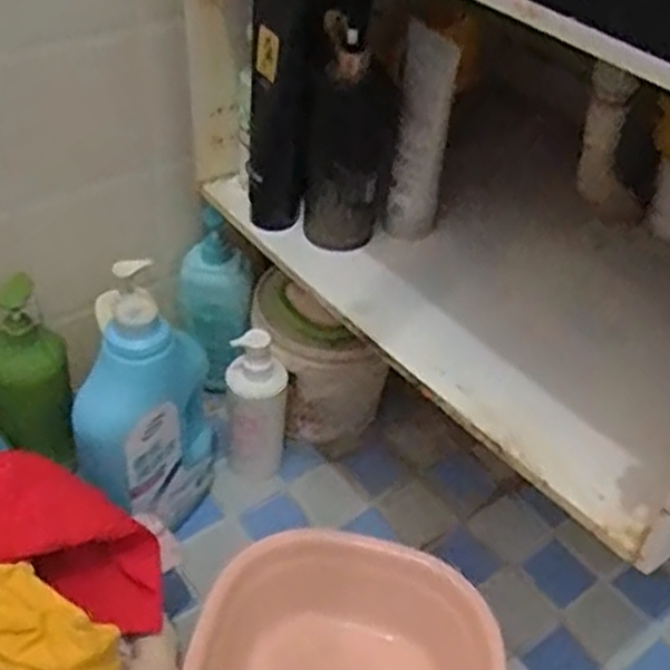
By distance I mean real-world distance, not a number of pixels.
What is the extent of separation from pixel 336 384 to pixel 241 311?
151mm

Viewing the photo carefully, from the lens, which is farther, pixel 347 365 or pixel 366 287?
pixel 347 365

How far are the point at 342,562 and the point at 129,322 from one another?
12.40 inches

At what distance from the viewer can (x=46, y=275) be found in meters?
0.901

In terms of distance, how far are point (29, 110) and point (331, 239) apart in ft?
1.000

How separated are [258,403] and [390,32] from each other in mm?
406

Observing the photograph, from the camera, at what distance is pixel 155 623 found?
2.311ft

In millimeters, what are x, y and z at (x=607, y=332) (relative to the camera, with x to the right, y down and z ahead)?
(245, -2, 756)

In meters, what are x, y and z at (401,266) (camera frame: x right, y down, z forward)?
(0.063, -0.064, 0.791)

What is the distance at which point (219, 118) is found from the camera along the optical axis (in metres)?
0.839

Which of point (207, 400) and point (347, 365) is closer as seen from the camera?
point (347, 365)

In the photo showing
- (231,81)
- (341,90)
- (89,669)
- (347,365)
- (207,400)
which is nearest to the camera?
(89,669)

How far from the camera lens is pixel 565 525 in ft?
3.256

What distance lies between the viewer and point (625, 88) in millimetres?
713

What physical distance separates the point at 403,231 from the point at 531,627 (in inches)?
17.85

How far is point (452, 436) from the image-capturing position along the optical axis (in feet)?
3.504

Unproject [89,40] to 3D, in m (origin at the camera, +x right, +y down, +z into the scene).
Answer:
(-0.228, -0.273, 0.781)

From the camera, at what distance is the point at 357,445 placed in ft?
3.516

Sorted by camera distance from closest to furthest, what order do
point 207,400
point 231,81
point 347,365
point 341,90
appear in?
point 341,90 → point 231,81 → point 347,365 → point 207,400

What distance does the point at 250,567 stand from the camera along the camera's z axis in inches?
32.16

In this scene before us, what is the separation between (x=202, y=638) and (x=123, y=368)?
0.863ft

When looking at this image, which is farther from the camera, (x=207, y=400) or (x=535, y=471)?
(x=207, y=400)

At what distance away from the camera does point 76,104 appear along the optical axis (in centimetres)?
80.6
